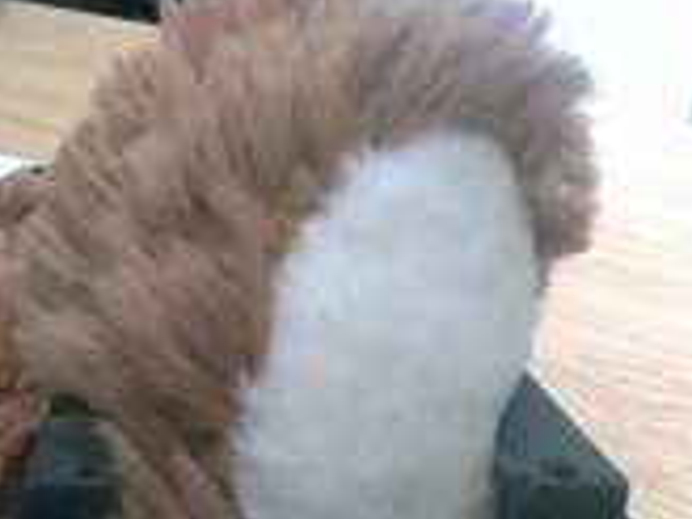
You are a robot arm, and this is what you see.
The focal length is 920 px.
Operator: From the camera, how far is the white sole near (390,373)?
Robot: 3 inches.
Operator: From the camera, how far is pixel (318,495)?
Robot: 3 inches.
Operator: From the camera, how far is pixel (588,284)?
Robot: 13 inches.
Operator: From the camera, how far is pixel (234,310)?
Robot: 3 inches.
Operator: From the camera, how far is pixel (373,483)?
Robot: 3 inches.
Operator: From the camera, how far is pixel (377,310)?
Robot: 3 inches.
